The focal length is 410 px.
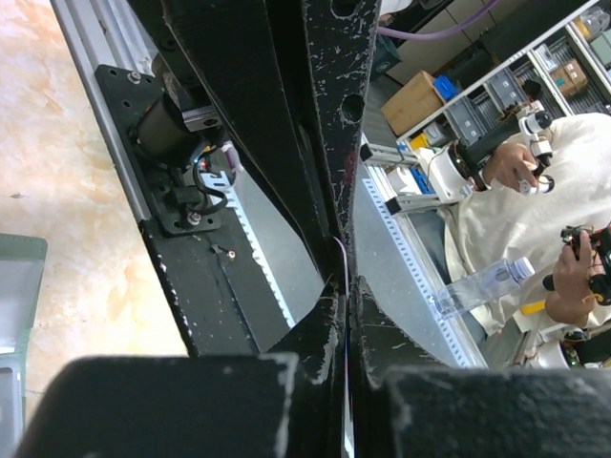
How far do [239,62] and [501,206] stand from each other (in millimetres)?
1086

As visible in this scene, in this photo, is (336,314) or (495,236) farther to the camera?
(495,236)

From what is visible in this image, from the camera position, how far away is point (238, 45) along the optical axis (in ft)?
0.34

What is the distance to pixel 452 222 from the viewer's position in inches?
43.57

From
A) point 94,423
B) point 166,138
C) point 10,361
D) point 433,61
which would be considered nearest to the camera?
point 94,423

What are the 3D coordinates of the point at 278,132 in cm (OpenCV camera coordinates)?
(-0.8, -2.9, 12.6)

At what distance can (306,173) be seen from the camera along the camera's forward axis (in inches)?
5.46

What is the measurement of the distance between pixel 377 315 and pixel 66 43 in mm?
474

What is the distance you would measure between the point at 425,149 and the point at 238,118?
1016mm

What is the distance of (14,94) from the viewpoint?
372mm

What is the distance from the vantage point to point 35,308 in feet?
0.93

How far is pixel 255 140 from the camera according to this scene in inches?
5.00

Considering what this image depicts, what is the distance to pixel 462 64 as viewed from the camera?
3.95 meters

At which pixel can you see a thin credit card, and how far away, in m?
[345, 260], 0.155 m

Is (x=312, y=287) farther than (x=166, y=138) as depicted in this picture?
Yes

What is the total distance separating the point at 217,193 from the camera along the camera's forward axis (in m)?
0.45

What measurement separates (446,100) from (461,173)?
2.77 m

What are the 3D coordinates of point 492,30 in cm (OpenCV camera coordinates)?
(176.0, -187.9, 369.5)
